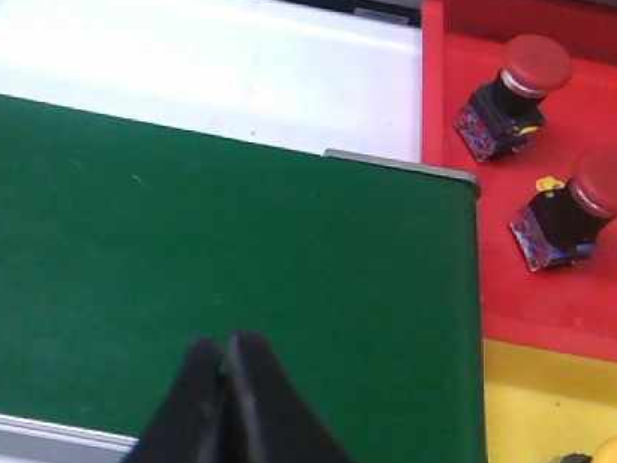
More than 69 millimetres wide: is that true of the red button seen at <535, 60>? (Y/N) N
Report the depth value at the red button seen at <535, 60>. [mm] 395 millimetres
